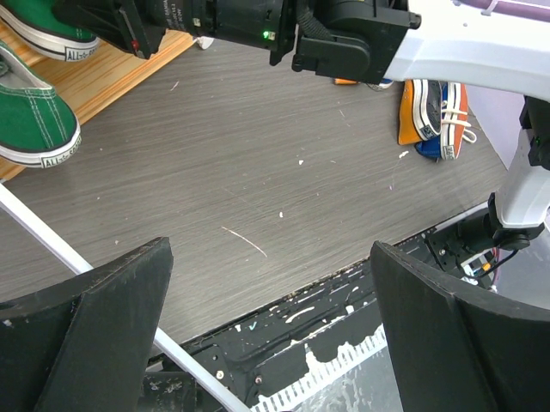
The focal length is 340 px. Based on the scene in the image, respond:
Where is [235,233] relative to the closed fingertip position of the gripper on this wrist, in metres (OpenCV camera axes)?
(-0.057, 0.022, 0.346)

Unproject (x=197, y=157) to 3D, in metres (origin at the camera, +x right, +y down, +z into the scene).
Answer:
(-0.119, -0.076, 0.515)

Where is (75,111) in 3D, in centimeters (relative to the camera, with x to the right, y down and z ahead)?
(-27.5, -13.2, 45.8)

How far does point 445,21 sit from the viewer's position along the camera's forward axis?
0.241 m

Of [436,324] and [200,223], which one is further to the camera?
[200,223]

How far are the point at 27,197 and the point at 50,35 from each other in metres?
0.210

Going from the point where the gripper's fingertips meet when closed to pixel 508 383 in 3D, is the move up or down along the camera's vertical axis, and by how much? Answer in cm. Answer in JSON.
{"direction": "down", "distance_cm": 1.8}

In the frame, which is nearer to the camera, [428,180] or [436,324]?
[436,324]

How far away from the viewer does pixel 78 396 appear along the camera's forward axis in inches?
3.16

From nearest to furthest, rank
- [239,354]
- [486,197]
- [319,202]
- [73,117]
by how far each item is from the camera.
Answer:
[73,117]
[239,354]
[319,202]
[486,197]

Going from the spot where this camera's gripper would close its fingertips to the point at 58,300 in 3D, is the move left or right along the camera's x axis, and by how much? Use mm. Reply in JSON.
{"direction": "left", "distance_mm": 48}

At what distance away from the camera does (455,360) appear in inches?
3.19

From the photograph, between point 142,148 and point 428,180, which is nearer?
point 142,148

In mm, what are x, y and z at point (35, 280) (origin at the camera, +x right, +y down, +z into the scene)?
(-281, 86, 391)

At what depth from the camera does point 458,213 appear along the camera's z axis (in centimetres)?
67.5

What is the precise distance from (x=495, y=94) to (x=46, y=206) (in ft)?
3.112

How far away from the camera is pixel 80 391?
8.0 cm

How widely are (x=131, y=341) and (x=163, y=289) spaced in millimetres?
33

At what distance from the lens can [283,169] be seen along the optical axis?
1.842 feet

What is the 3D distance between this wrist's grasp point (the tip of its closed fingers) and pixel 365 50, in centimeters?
17.1

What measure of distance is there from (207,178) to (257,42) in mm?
279

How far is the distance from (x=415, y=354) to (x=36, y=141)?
29.6 centimetres

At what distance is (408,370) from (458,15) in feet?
0.831

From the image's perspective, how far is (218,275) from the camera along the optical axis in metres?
0.467

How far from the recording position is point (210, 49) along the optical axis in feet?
1.947

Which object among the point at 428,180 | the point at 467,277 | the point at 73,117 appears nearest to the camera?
the point at 73,117

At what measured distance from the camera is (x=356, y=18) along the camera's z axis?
0.230m
